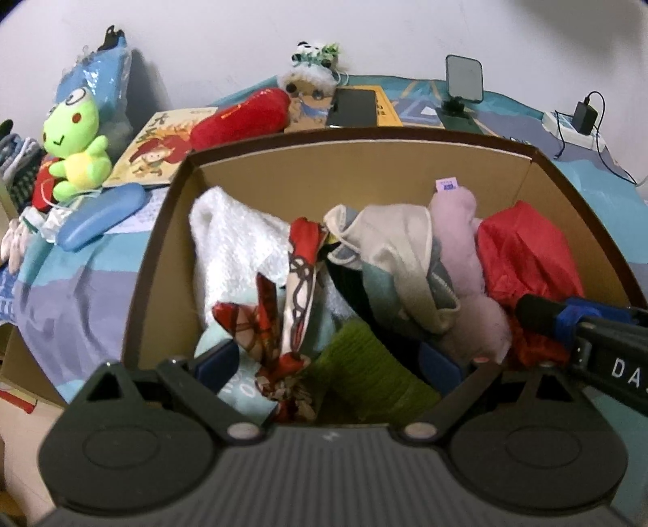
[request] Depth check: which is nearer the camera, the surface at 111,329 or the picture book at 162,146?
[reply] the surface at 111,329
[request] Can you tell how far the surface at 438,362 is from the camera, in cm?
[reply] 11.2 centimetres
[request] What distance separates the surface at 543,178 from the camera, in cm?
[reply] 21.5 centimetres
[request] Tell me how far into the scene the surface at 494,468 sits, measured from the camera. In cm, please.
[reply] 4.1 centimetres
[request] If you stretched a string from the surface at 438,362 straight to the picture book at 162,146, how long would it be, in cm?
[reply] 47.3 centimetres
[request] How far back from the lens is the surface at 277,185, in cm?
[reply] 23.2 centimetres
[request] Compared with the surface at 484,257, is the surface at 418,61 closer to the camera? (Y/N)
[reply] N
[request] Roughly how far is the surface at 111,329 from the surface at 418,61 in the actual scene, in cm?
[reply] 63.2 centimetres
